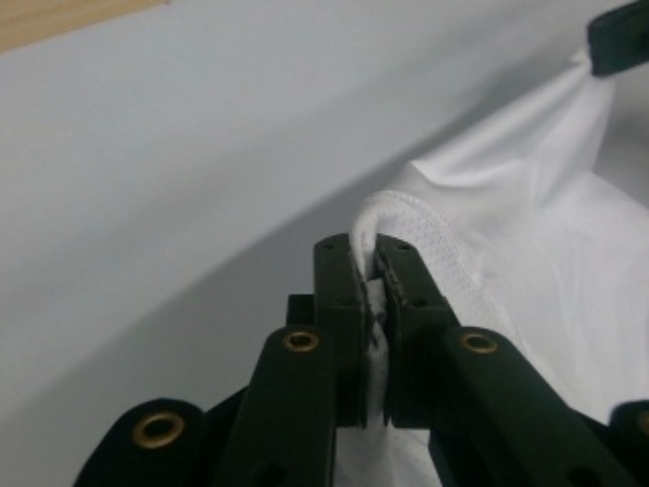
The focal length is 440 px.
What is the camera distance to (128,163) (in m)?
0.188

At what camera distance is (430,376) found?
78mm

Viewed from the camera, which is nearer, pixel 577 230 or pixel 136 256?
pixel 136 256

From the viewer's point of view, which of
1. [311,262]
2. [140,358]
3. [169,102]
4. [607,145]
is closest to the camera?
[140,358]

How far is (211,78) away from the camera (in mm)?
224

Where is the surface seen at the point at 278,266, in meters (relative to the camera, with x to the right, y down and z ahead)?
(-0.018, 0.009, 0.178)

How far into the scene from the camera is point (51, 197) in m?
0.172

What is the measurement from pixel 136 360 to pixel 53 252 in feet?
0.174

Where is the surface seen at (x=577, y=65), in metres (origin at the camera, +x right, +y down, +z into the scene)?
(0.119, -0.083, 0.206)

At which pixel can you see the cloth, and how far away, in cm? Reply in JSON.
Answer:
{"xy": [583, 264], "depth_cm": 21.0}

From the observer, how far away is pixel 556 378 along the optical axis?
178 millimetres

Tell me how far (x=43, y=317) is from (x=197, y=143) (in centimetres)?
9.6

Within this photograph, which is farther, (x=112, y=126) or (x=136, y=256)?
(x=112, y=126)

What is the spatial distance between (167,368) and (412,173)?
117 mm

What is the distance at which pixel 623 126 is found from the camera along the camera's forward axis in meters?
0.284

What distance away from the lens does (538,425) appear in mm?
55

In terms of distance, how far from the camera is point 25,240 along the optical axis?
0.161 meters

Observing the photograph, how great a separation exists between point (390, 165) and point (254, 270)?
0.290ft
